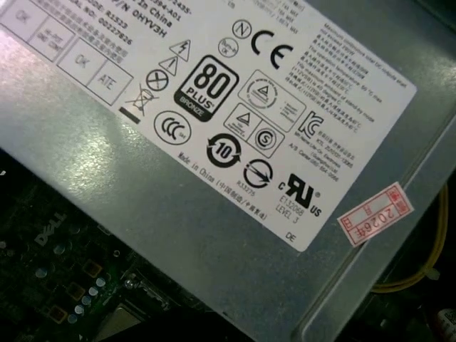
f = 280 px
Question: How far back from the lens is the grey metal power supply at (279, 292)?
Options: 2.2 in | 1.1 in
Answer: 2.2 in

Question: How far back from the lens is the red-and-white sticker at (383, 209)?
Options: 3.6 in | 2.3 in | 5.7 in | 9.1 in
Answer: 2.3 in

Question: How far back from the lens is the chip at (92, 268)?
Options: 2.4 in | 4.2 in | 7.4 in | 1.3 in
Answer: 7.4 in

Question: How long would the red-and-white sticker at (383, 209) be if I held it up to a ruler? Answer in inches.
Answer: 0.6 in

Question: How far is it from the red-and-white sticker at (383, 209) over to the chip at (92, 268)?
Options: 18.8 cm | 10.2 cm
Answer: 18.8 cm

